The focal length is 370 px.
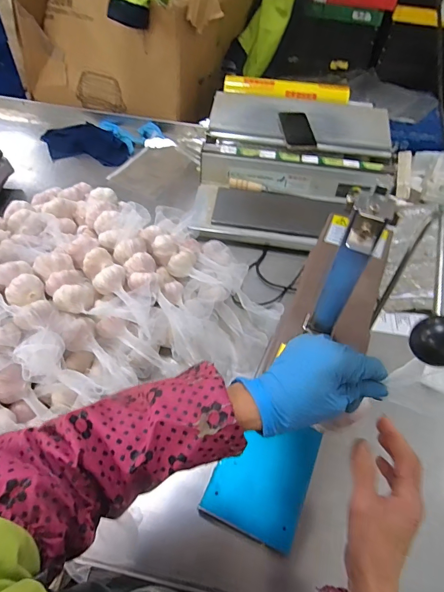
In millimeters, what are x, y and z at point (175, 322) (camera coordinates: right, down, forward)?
(-84, 49, 660)

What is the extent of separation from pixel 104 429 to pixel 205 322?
378 mm

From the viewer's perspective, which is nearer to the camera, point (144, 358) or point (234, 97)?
point (144, 358)

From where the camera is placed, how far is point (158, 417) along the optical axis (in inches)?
12.57

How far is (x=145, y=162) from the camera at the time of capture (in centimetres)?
111.6

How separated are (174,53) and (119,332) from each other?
2.800 feet

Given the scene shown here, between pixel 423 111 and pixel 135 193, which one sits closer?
pixel 135 193

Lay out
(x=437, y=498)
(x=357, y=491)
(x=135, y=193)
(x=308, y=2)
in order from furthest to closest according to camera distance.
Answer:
(x=308, y=2) > (x=135, y=193) > (x=437, y=498) > (x=357, y=491)

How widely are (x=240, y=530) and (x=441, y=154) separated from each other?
1123mm

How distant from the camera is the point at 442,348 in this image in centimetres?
27.0

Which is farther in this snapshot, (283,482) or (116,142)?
(116,142)

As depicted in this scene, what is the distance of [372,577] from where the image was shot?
32.5 cm

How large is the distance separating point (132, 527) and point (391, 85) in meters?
1.597

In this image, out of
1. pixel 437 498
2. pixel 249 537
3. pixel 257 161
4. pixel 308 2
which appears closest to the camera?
pixel 249 537

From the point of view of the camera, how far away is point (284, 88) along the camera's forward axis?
1.120m

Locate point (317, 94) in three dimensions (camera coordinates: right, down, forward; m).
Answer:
(0.284, -0.599, 1.111)

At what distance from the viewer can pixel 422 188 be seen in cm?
106.3

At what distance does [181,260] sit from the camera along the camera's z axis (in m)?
0.721

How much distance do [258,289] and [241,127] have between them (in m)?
0.449

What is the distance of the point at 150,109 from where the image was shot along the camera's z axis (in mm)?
1195

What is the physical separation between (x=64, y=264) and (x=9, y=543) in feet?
1.641

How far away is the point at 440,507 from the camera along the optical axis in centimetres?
60.3

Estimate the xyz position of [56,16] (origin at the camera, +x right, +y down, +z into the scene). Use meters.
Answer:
(-0.513, -0.869, 1.145)
